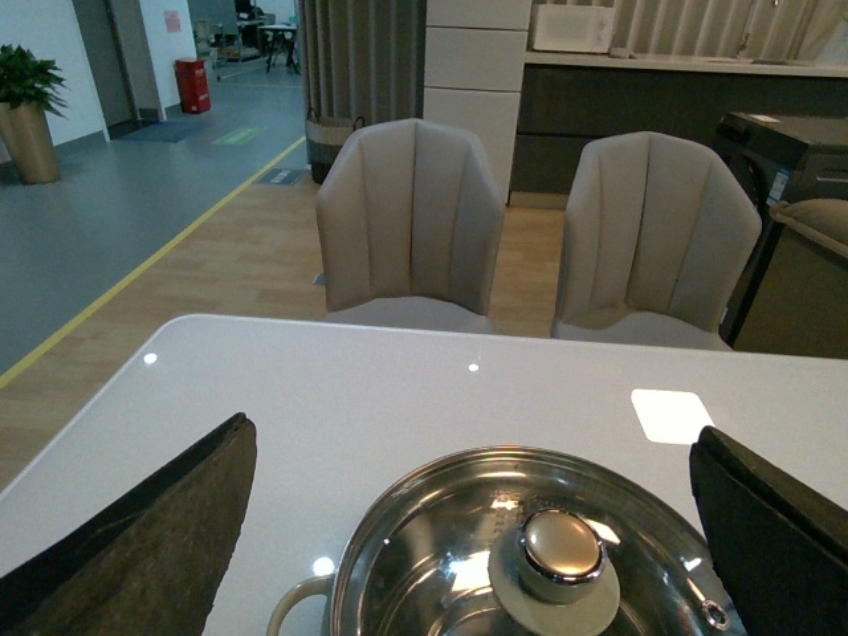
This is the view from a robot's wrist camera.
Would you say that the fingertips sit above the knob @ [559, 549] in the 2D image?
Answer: yes
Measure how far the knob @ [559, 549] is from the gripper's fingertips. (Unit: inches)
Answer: 7.5 in
